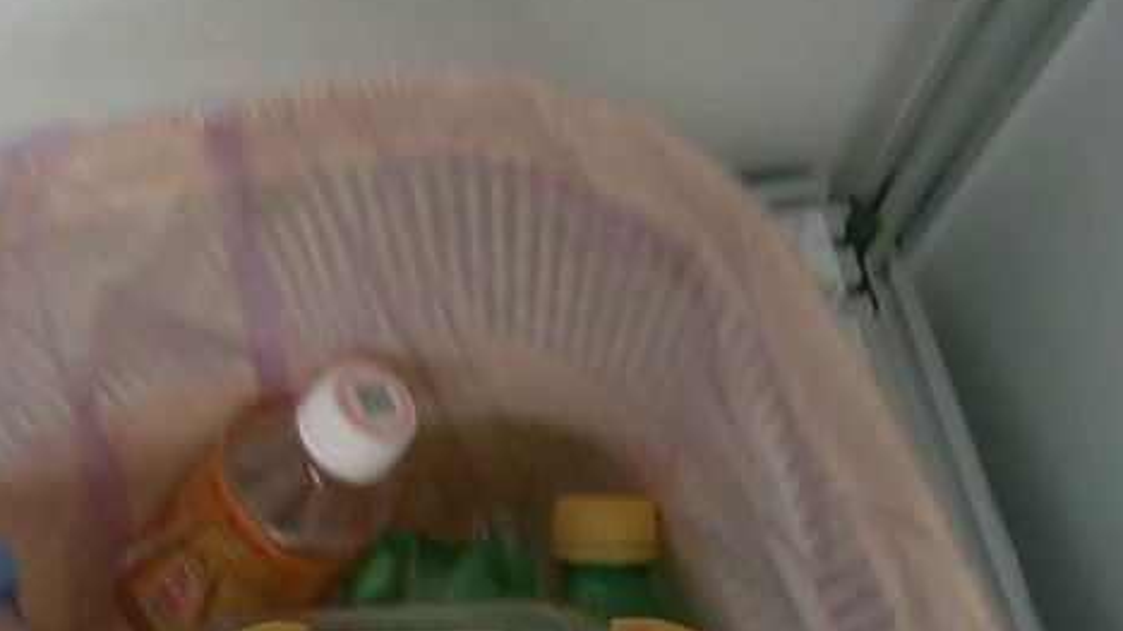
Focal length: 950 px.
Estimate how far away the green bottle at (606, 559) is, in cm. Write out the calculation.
True size ~ 2.8 cm
Edges: (558, 561), (656, 557)
Apparent size = sqrt((656 - 558)**2 + (561 - 557)**2) = 98 px
Depth = focal length * true size / apparent size = 950 * 2.8 / 98 = 27.1 cm
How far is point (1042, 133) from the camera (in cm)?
47.5
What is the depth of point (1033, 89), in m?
0.428
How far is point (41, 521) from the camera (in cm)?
27.8
